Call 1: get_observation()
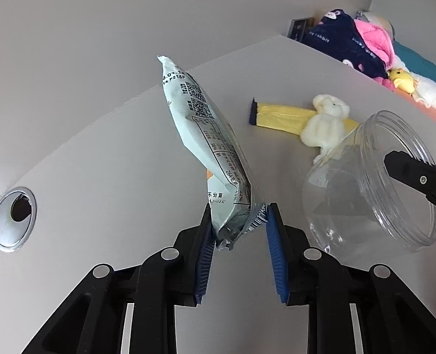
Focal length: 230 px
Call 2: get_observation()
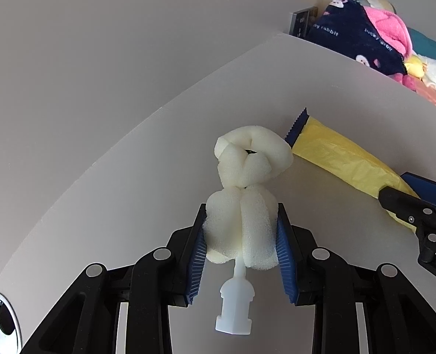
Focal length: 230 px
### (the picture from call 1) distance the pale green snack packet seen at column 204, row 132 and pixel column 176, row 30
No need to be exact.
Close to 20 centimetres.

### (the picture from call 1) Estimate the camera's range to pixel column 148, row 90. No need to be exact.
26 centimetres.

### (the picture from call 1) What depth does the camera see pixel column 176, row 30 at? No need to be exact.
Maybe 23 centimetres.

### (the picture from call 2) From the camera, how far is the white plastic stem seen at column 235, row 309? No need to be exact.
It's 10 centimetres away.

